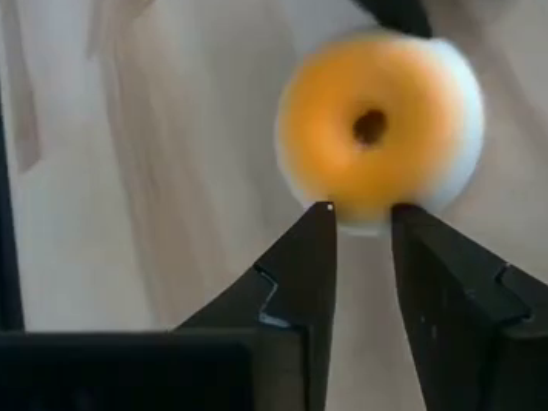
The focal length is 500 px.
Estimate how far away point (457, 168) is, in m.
0.114
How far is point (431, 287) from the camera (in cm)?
7.8
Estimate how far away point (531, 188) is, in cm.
11.1
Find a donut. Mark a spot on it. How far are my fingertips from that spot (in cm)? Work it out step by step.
Where the fingertips would meet: at (371, 230), depth: about 10.9 cm
Donut: at (380, 113), depth: about 12.3 cm
Ahead = object depth - fingertip depth = 12.3 - 10.9 = 1.4 cm
Right of the fingertips: about 0.4 cm
Down from the fingertips: about -2.6 cm
Distance = sqrt(ahead^2 + right^2 + down^2) = sqrt(1.4^2 + 0.4^2 + (-2.6)^2) = 3.0 cm
